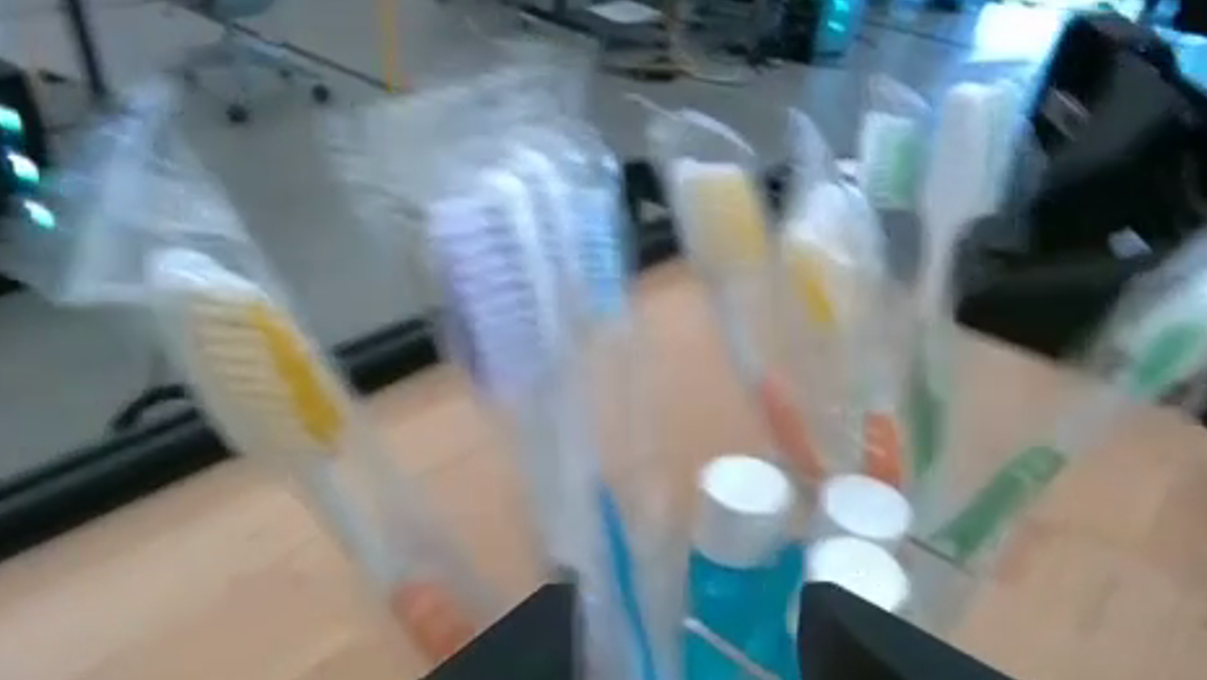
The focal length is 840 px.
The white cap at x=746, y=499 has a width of 0.021m.
